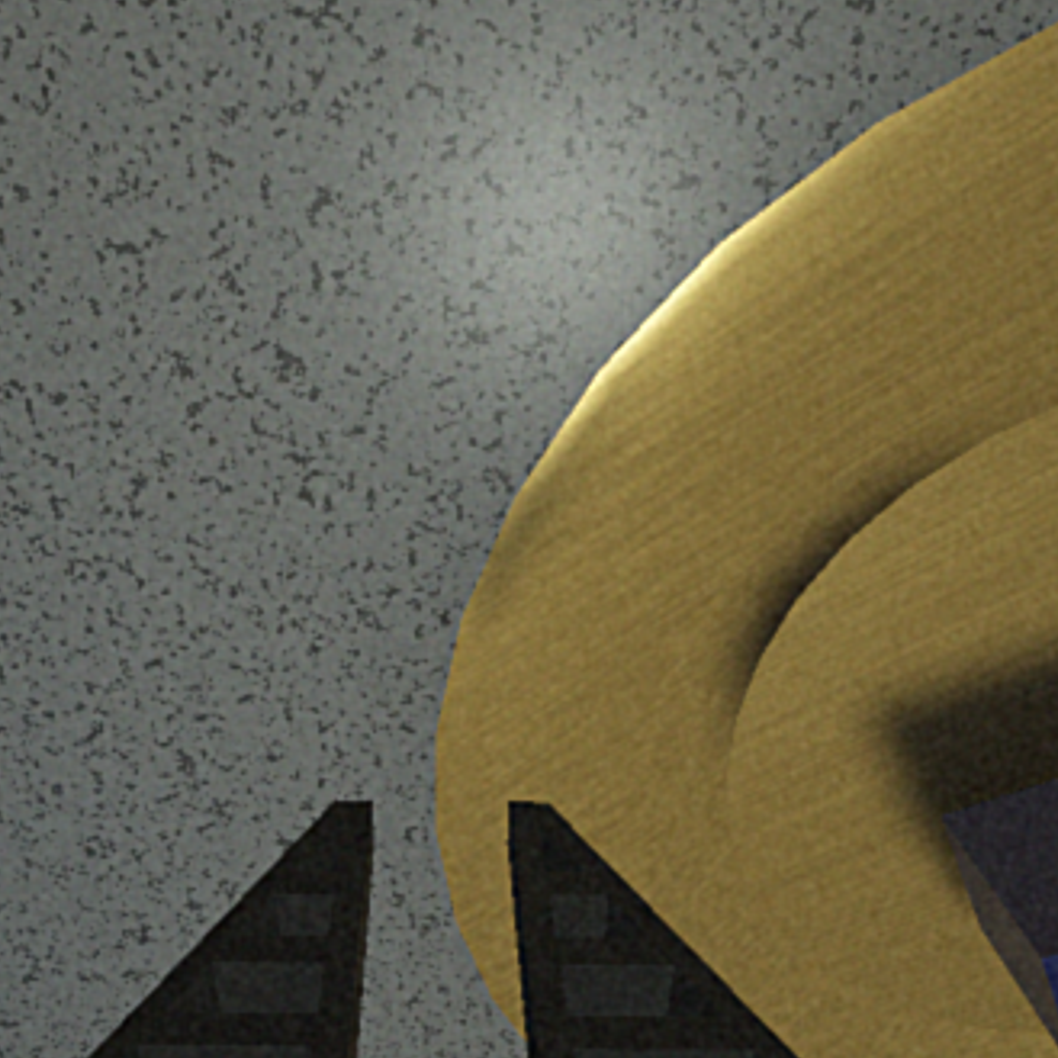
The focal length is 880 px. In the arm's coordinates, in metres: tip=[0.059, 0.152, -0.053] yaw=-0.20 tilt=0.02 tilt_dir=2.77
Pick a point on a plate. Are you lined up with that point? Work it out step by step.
Plate: at (889, 567)
Going straight down, the gripper lands at: (444, 638)
Offset right in the picture ≈ 0.068 m
Offset up in the picture ≈ 0.015 m
Picture right, in the arm's axes = (cos(yaw), sin(yaw)) = (cos(-0.20), sin(-0.20)) = (0.980, -0.199)
Picture up, in the arm's axes = (-sin(yaw), cos(yaw)) = (0.199, 0.980)
Move = offset right × picture right + offset up × picture up = 0.068 × (0.980, -0.199) + 0.015 × (0.199, 0.980) = (0.070, 0.001) m
Goal = tip + move = (0.059, 0.152) + (0.070, 0.001) = (0.129, 0.153) m
Distance to move = √(0.070² + 0.001²) = 0.070 m
Lined up (within 0.02 m)? 0.070 ≥ 0.02, so no
